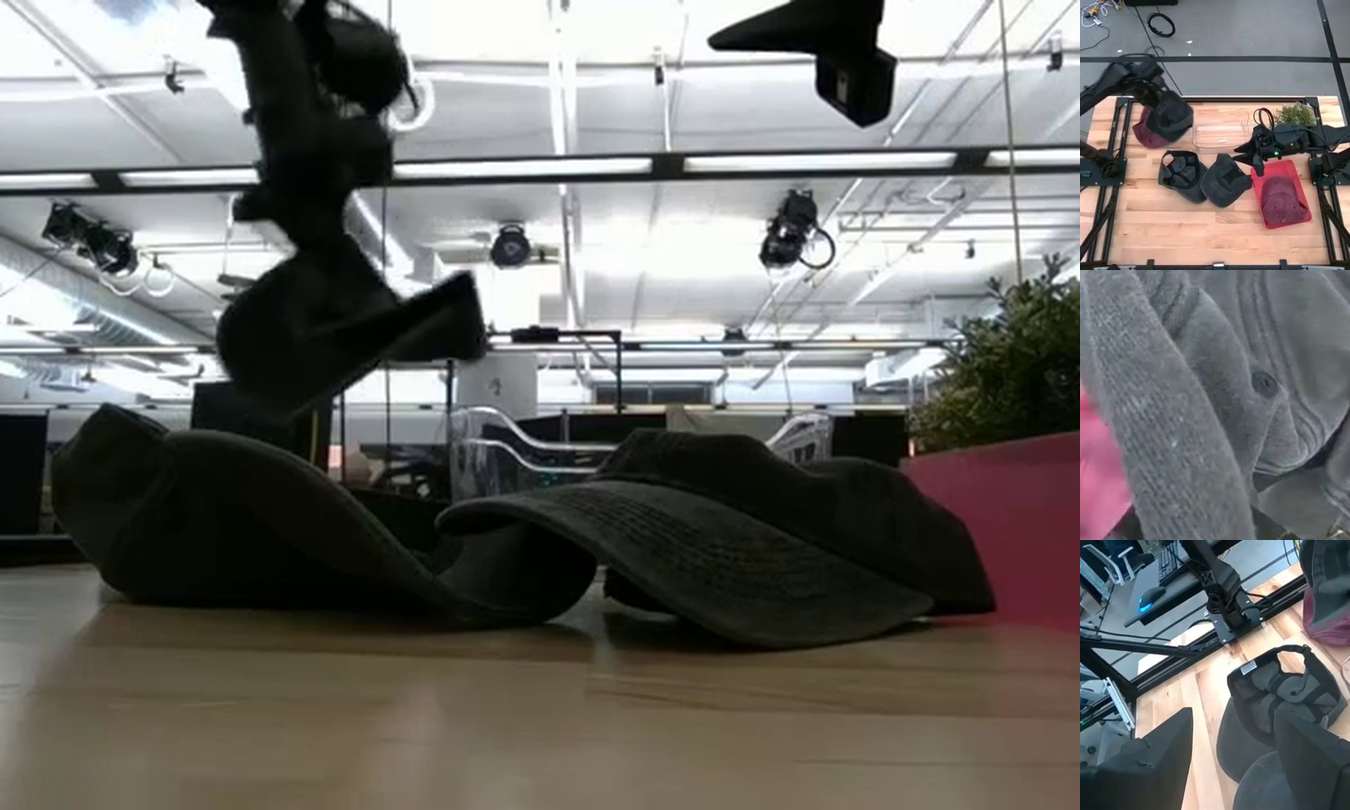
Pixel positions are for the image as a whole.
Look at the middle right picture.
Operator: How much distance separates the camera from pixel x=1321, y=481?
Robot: Estimated at 188 millimetres.
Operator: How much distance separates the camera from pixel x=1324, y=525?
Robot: Estimated at 192 millimetres.
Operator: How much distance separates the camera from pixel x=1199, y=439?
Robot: Estimated at 78 millimetres.
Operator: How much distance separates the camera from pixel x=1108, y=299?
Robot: Estimated at 90 millimetres.
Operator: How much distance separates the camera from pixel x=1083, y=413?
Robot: Estimated at 313 millimetres.
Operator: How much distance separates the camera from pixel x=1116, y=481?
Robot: Estimated at 319 millimetres.
